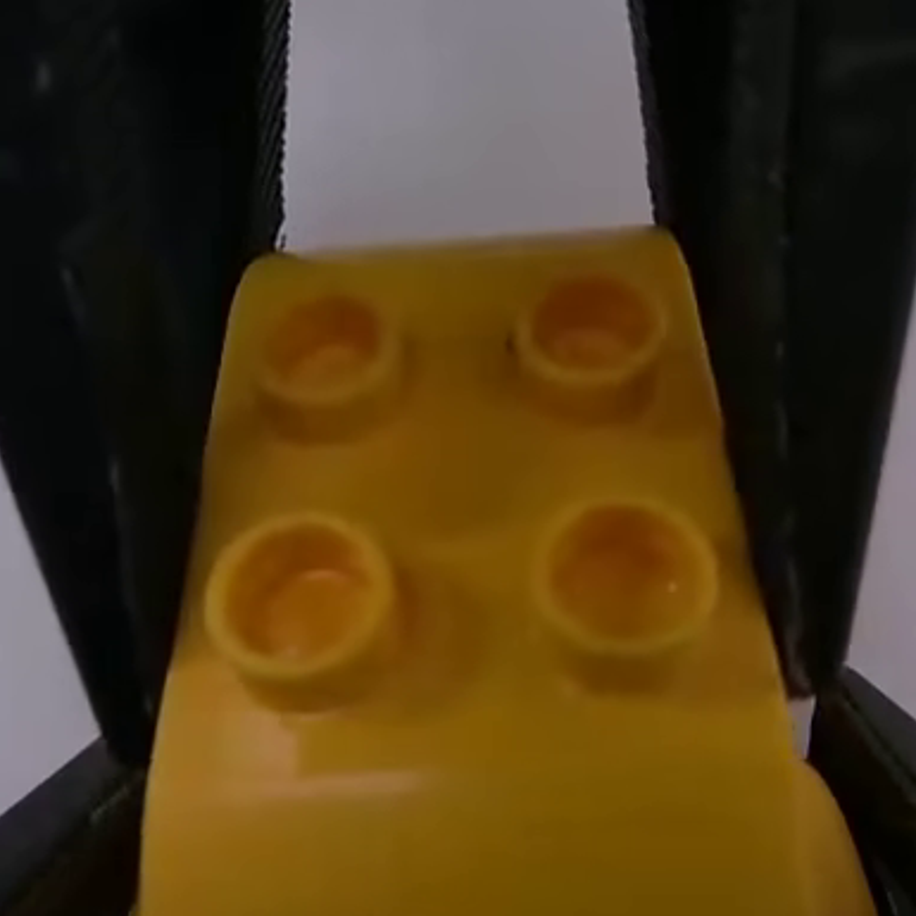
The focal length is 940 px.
What planar nudge makes the fingers point straight at the yellow block at column 477, row 700, in metres? Tell me briefly.
That's 0.002 metres left and 0.034 metres up.
The yellow block at column 477, row 700 — depth, in metres? Tell me briefly.
That's 0.052 metres.
